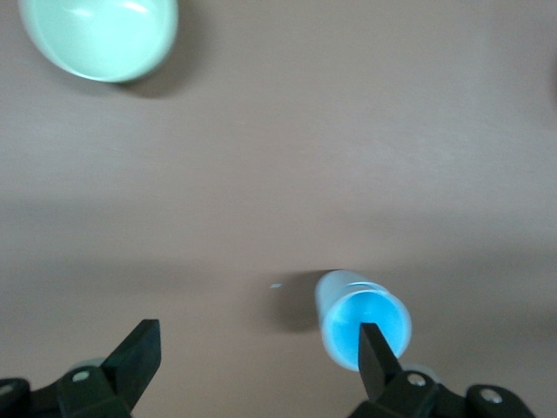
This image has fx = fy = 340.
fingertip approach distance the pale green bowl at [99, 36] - 0.211 m
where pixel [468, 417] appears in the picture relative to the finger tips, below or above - below
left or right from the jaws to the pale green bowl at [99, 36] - left
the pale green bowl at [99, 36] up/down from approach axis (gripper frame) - up: 0.232 m
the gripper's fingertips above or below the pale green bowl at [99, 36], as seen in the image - below
